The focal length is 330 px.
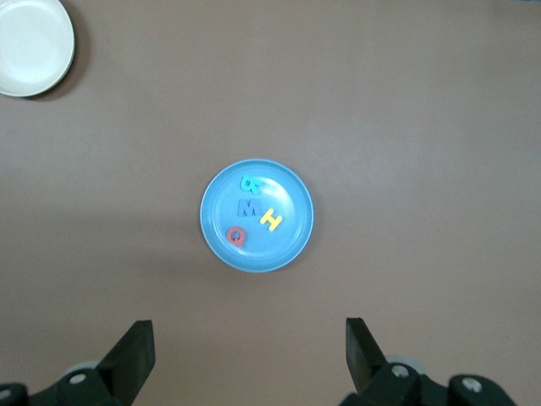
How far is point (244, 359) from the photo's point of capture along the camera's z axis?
60.7 centimetres

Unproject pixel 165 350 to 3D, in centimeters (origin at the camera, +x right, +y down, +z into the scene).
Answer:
(-20.2, 27.6, 61.3)

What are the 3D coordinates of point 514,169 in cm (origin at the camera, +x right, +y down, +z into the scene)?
(42.4, -6.1, 56.8)

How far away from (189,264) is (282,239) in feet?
0.58

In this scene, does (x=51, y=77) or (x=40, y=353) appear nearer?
(x=51, y=77)

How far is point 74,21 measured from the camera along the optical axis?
588 millimetres

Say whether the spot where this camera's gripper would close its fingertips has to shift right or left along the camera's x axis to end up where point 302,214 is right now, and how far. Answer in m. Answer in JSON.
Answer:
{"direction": "right", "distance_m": 0.063}

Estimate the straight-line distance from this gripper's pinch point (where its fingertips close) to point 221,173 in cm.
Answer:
42.4

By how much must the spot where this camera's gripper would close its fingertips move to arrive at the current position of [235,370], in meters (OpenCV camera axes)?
(-0.058, 0.250, 0.445)

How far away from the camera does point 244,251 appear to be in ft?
1.92

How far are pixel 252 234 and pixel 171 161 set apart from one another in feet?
0.65

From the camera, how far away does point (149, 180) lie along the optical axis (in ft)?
1.96

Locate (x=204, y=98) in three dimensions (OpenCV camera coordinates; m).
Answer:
(-0.123, -0.190, 0.586)

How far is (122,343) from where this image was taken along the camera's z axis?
125mm

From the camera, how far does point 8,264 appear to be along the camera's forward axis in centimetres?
61.7

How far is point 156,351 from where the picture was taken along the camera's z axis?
614 millimetres

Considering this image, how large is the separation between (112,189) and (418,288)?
0.59 meters

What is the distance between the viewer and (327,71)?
0.57 m

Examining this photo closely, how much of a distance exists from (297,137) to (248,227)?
18.3 cm

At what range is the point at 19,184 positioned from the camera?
60.8 centimetres

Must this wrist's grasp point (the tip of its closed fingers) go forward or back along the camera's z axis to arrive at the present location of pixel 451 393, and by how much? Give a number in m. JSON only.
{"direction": "back", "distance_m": 0.067}

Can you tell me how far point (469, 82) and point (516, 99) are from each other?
3.34 inches

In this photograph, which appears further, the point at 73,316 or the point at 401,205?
the point at 73,316

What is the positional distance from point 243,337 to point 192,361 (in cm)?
10.9

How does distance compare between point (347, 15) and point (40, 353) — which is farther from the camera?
point (40, 353)
